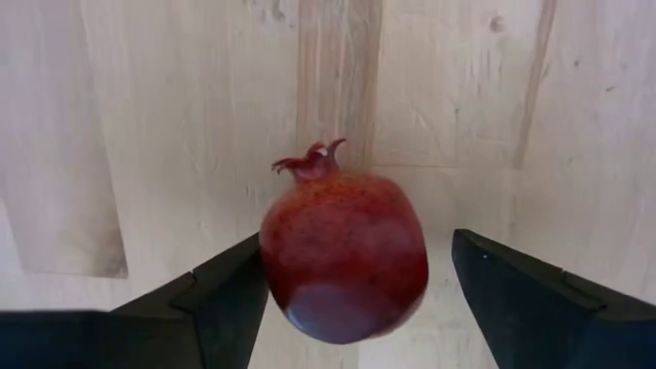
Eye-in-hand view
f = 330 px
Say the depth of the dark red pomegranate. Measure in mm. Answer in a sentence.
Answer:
The camera is 76 millimeters from the dark red pomegranate.
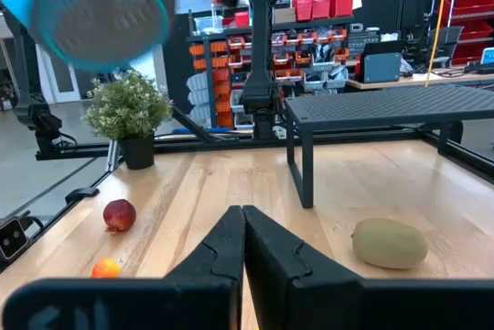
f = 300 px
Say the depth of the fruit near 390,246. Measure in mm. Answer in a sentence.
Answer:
The camera is 308 millimeters from the fruit near 390,246.
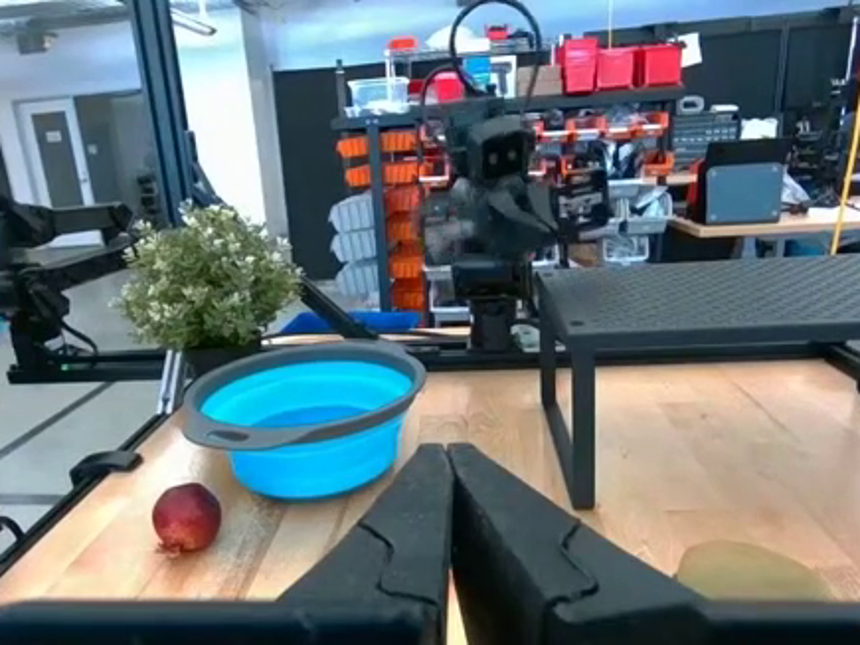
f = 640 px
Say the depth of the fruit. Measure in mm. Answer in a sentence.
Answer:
The camera is 446 millimeters from the fruit.
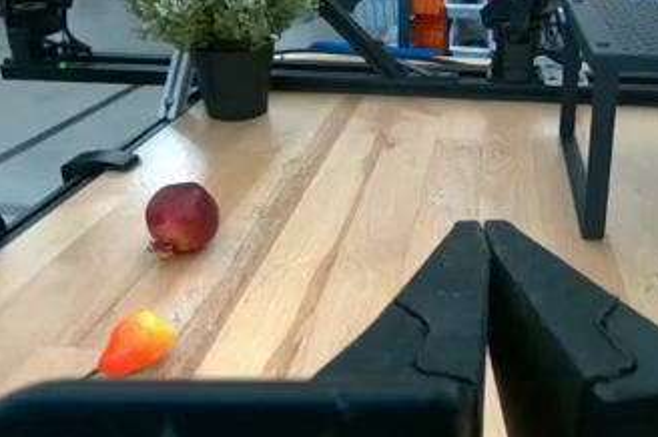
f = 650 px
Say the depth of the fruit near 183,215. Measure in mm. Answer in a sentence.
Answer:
The camera is 424 millimeters from the fruit near 183,215.
